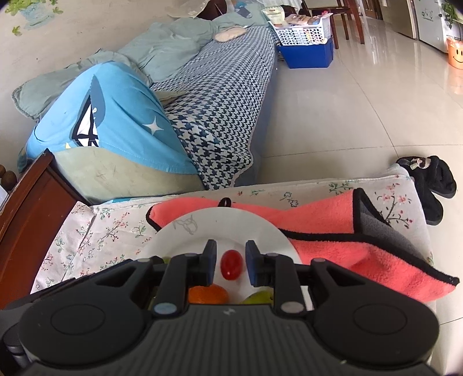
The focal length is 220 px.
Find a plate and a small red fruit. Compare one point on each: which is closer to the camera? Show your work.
Plate: at (217, 228), depth: about 21.3 cm
Small red fruit: at (232, 265), depth: about 18.4 cm
Depths: 18.4 < 21.3
Closer: small red fruit
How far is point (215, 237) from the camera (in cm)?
21.2
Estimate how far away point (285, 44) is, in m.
1.237
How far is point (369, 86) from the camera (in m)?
0.889
